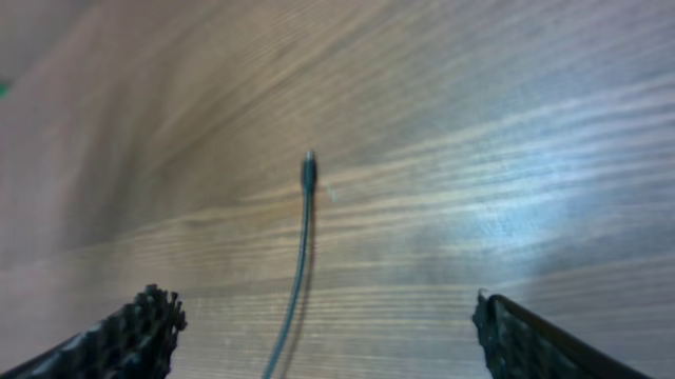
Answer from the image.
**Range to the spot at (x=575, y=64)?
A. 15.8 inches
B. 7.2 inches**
B.

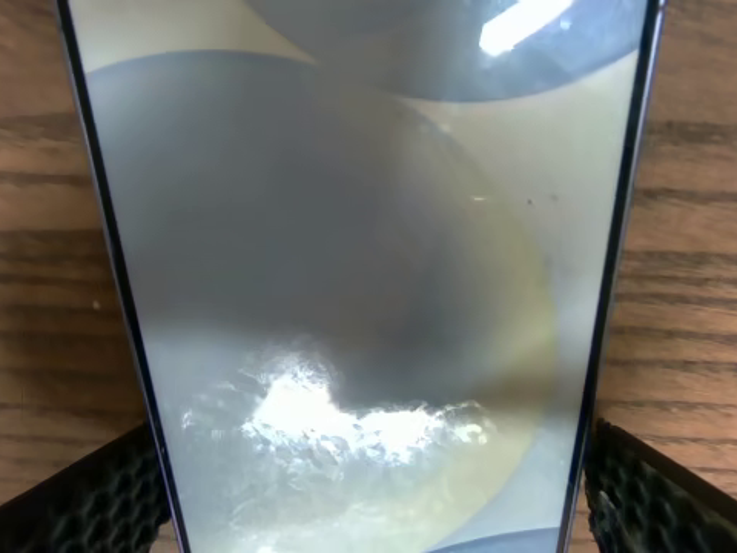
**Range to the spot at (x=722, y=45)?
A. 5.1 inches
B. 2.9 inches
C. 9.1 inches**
B.

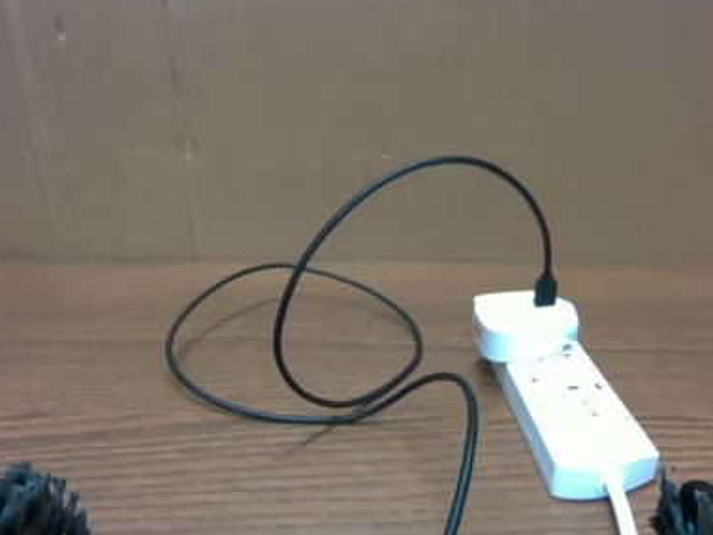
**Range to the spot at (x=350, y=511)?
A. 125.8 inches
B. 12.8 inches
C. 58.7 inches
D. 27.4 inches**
B.

